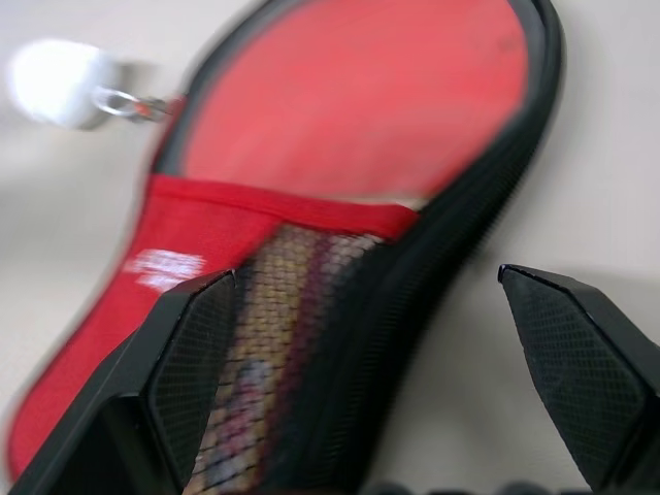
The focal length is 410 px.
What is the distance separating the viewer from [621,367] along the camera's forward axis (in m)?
0.063

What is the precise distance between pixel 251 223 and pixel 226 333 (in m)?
0.053

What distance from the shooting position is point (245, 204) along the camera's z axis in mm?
146

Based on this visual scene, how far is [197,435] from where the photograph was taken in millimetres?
75

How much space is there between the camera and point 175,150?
0.203 m

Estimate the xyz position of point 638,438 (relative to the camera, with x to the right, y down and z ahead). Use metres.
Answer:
(0.047, 0.029, 0.061)

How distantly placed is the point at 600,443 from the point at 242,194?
0.407ft

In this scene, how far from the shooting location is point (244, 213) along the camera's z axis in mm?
144

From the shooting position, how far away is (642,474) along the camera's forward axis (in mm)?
63

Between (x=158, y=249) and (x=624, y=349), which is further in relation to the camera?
(x=158, y=249)

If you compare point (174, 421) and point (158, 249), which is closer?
point (174, 421)

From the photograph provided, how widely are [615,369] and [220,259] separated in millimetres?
109

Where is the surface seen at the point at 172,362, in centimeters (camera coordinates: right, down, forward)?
(-2.4, 1.9, 6.6)

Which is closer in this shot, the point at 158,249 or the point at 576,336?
the point at 576,336

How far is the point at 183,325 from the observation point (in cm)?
7.0

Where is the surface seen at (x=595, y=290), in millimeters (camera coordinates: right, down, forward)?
(52, 8, 78)

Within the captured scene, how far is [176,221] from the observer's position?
0.559 ft

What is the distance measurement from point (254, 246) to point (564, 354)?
0.294 feet

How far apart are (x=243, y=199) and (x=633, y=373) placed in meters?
0.122

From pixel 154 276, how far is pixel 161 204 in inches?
1.57

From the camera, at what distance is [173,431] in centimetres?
6.5
